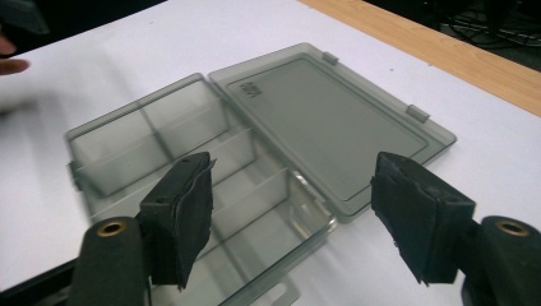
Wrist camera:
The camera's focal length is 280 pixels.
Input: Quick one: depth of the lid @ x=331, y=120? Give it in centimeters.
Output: 27.4
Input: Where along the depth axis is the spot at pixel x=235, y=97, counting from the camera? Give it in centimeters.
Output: 30.8
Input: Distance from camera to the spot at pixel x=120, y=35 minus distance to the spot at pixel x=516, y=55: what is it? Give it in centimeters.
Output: -94.4
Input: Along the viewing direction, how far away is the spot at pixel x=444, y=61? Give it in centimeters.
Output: 33.9
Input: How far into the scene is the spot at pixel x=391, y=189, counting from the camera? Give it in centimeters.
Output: 8.6
